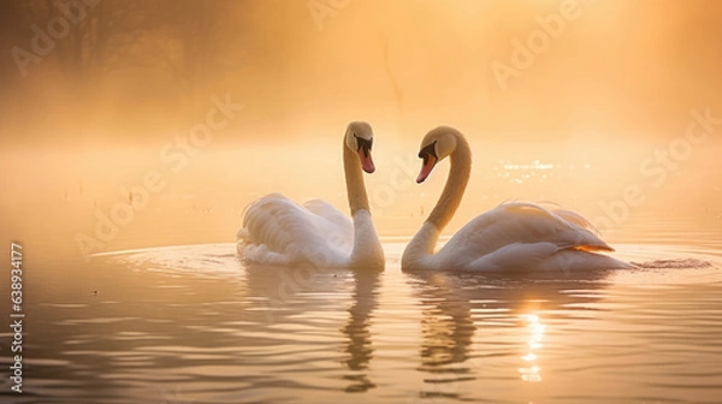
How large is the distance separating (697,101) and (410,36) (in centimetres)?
1441

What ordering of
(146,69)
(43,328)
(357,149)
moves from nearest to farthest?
(43,328), (357,149), (146,69)

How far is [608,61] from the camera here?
76.4 metres

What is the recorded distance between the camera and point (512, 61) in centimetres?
6856

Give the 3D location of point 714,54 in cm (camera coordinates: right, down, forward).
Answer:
(1793, -748, 7388)

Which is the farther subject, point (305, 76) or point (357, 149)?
point (305, 76)

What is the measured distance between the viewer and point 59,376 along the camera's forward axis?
336 inches

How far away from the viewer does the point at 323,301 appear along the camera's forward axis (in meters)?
11.9

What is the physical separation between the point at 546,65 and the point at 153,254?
2365 inches

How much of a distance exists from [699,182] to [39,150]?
25792 mm

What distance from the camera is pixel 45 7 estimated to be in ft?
166

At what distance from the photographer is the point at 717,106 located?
73062mm

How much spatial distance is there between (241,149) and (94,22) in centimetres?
1323

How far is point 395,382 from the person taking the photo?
828cm

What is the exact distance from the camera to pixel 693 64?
73.1 m

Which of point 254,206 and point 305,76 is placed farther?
point 305,76

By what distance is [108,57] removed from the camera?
164ft

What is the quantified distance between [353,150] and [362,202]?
1.79ft

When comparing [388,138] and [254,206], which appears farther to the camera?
[388,138]

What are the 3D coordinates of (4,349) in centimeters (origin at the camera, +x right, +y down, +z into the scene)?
(-234, 97, 954)

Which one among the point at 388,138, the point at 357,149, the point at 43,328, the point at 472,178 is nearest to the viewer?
the point at 43,328

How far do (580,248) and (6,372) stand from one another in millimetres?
6818

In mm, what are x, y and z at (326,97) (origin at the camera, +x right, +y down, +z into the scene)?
(-1593, -4834, 67562)
